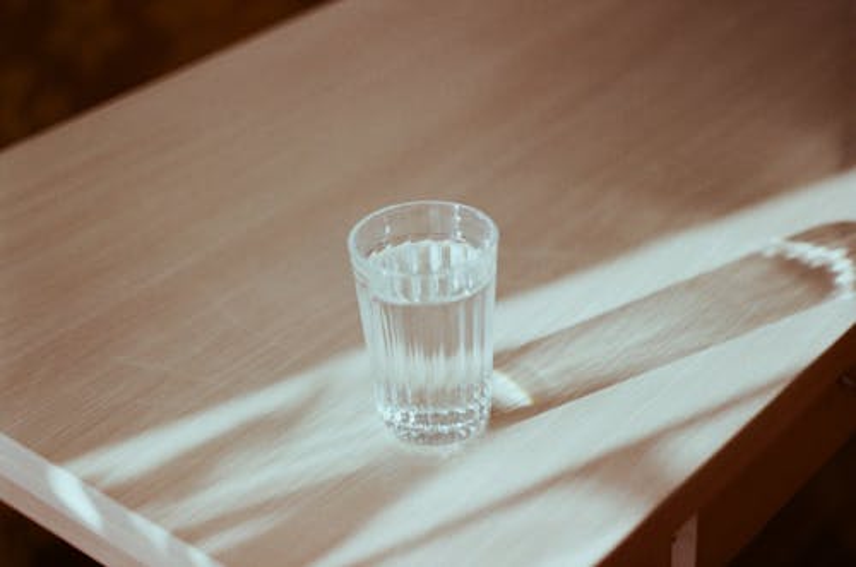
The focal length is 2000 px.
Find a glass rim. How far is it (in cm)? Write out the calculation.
Pixel: (413, 204)
Edge pixels: (348, 244), (497, 226)
Size in the image = sqrt((497 - 348)**2 + (244 - 226)**2) = 150 px
True size ~ 7.2 cm
Depth = focal length * true size / size in the image = 2000 * 7.2 / 150 = 96.0 cm
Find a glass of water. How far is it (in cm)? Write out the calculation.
Pixel: (428, 316)
Edge pixels: (420, 201), (439, 444)
Size in the image = sqrt((439 - 420)**2 + (444 - 201)**2) = 244 px
True size ~ 11.8 cm
Depth = focal length * true size / size in the image = 2000 * 11.8 / 244 = 96.7 cm
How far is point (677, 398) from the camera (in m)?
0.97
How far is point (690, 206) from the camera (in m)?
1.14
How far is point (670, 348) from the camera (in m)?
1.01
